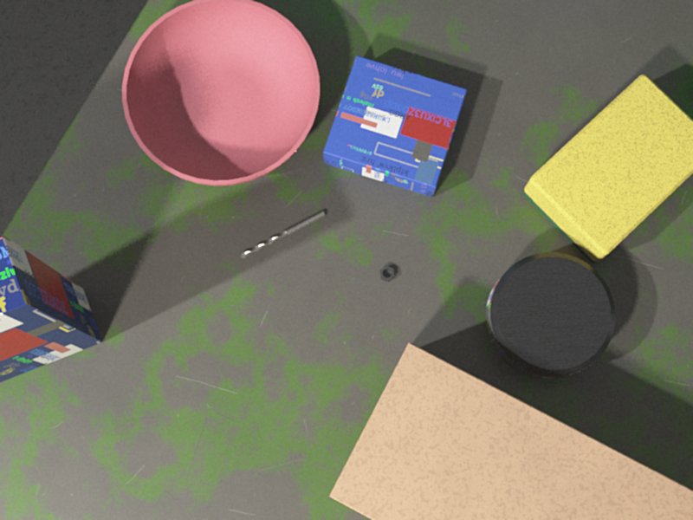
- Camera-to-sponge at <616, 169> range? [centimetres]
- I'd estimate 74.4 cm.
- I want to know how far the sponge at <616, 169> is from the bowl at <221, 91>. [centimetres]
- Somewhere around 28.8 cm.
- How far back from the lens is the box at <394, 126>? [centimetres]
- The depth is 76.0 cm.
- Is it the bowl at <221, 91> or pixel <499, 399> that's closer to the camera?
- Pixel <499, 399> is the nearer one.
- With pixel <26, 317> as zero, what's the depth of pixel <539, 364>? [centimetres]
- Looks like 11.2 cm.
- Along the viewing direction, how far away is pixel <581, 172>? [centimetres]
- 74.4 cm or so.
